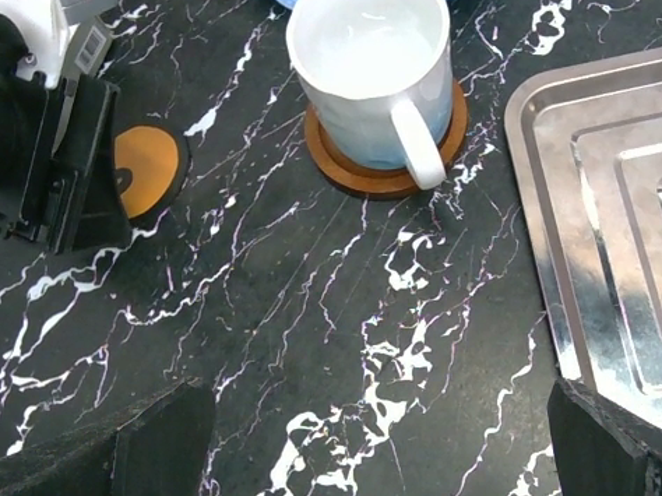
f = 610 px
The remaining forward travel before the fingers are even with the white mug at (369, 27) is 0.25 m.
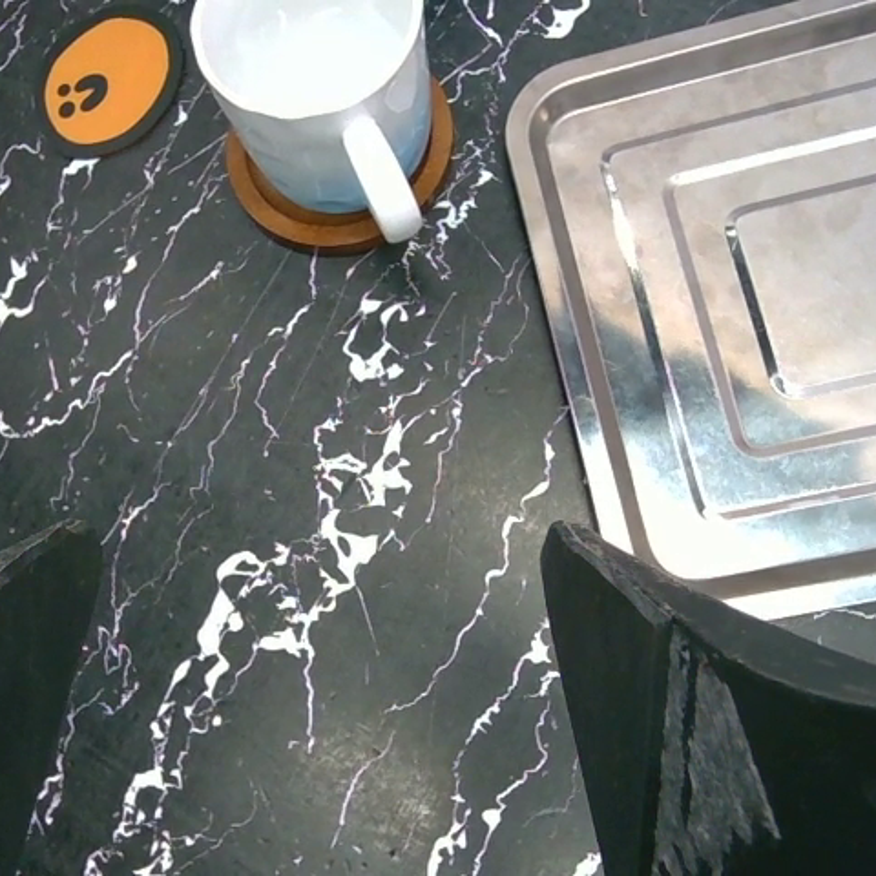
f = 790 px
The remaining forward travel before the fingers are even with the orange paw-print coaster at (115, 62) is 0.34 m.
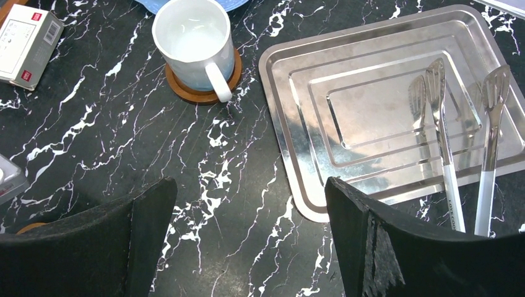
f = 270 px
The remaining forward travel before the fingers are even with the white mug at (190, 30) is 0.23 m.
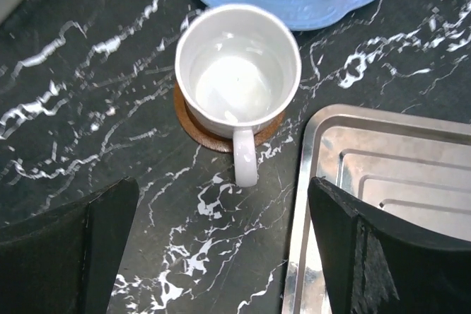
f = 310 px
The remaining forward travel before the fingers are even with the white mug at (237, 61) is 0.11 m.
